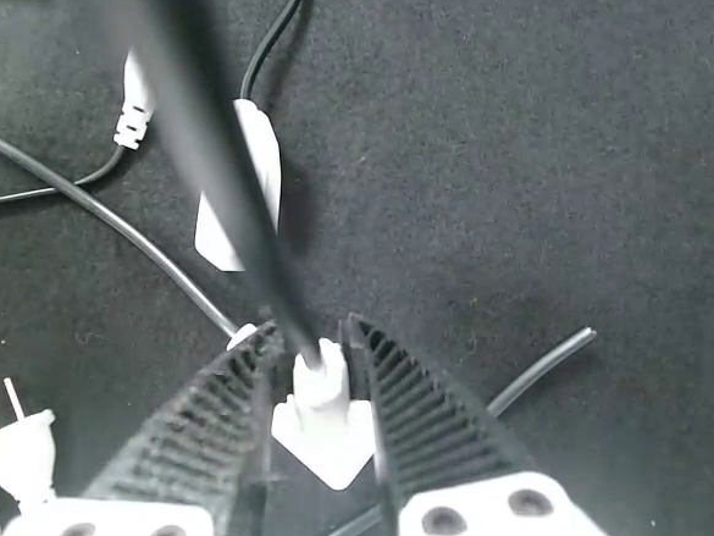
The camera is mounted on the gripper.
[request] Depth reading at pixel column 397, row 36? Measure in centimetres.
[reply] In camera coordinates, pixel column 397, row 36 has a depth of 20.2cm.
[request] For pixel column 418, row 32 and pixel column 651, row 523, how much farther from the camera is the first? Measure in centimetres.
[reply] Relative to pixel column 651, row 523, pixel column 418, row 32 is further back by 2.7cm.
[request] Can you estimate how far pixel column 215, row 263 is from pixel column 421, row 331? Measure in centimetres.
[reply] distance from pixel column 421, row 331 to pixel column 215, row 263 is roughly 7.3cm
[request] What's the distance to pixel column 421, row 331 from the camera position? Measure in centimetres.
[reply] The estimated depth of pixel column 421, row 331 from the camera is 18.7cm.
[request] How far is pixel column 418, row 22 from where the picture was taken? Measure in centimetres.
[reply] The camera's distance to pixel column 418, row 22 comes out to 20.2cm.
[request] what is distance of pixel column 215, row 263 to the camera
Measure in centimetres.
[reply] In camera coordinates, pixel column 215, row 263 has a depth of 18.8cm.
